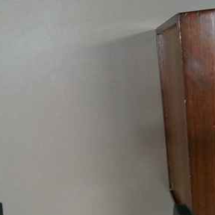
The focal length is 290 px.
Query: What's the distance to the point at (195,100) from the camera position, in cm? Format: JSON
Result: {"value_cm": 38.2}
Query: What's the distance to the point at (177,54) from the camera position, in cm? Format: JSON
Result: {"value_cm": 39.9}
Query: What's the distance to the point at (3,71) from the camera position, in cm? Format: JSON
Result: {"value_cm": 59.7}
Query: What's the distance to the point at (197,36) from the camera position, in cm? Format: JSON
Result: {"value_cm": 36.8}
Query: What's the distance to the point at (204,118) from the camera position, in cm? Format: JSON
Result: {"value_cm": 38.6}
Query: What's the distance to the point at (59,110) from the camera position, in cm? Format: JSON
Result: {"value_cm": 60.7}
